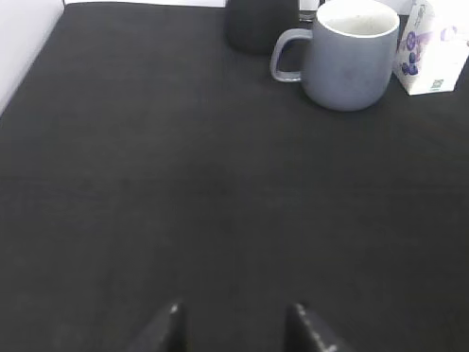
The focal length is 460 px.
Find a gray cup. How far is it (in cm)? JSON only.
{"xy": [346, 75], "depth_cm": 43.9}
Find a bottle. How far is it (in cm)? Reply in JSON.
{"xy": [255, 23], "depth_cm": 51.7}
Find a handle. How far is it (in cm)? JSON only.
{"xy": [295, 33], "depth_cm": 44.8}
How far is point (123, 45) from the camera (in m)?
0.549
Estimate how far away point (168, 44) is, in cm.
55.5
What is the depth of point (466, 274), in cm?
33.6
